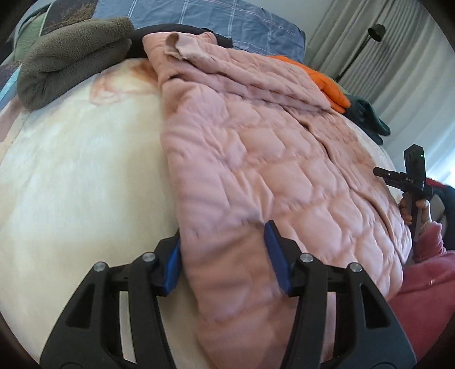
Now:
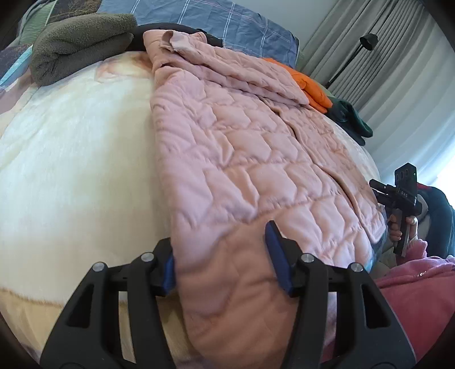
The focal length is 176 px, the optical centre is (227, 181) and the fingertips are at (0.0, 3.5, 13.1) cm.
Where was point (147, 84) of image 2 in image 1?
[154, 103]
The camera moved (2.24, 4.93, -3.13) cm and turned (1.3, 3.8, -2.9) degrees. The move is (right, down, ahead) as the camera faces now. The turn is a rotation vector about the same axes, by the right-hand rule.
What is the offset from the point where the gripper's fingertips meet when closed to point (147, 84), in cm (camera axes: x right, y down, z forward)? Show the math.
In image 1: (154, 103)
Lens distortion: too large to triangulate
Depth by eye: about 21.0 cm
Right of the camera: about -11.8 cm
Down from the camera: about -14.2 cm
From the fingertips = (right, down, depth) - fingertips = (-11.8, -14.2, 21.0) - (0.0, 3.5, 13.1) = (-11.8, -17.7, 7.9) cm
If I closed now, would that point be between the fingertips? no
